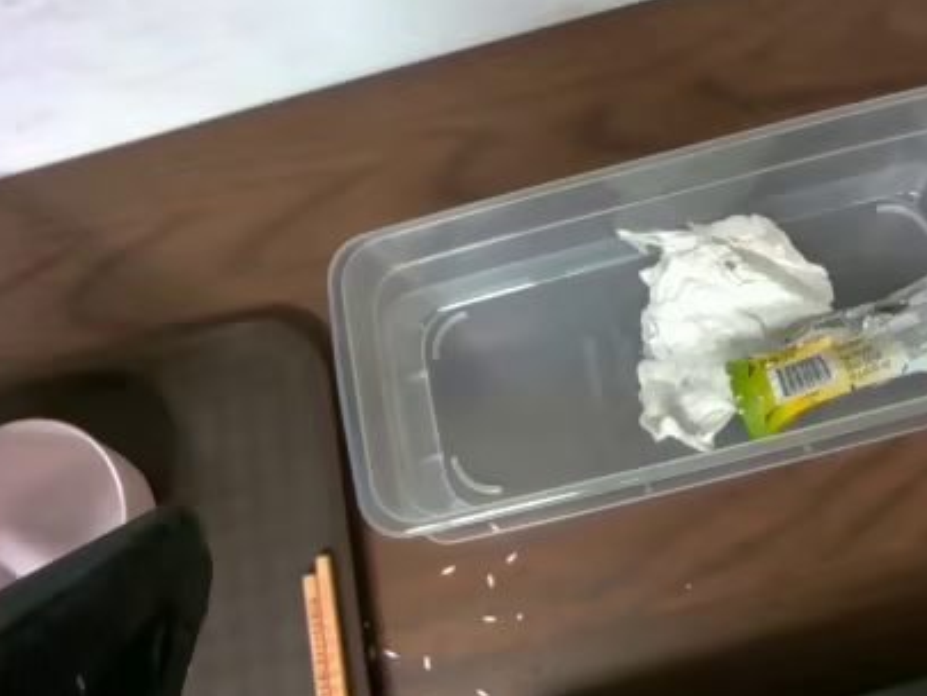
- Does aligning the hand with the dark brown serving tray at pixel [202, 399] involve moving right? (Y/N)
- N
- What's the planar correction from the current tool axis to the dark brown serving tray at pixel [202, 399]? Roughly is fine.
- left by 21 cm, down by 16 cm
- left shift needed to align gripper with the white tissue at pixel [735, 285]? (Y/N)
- N
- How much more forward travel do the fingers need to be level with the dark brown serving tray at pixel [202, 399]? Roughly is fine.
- 29 cm
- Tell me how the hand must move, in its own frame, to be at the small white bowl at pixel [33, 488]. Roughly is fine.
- left by 28 cm, down by 19 cm, forward by 24 cm
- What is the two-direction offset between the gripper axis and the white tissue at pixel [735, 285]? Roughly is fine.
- right by 9 cm, down by 8 cm
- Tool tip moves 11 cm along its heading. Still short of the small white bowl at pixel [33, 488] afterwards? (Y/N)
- Y
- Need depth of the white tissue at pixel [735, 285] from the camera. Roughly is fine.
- 38 cm
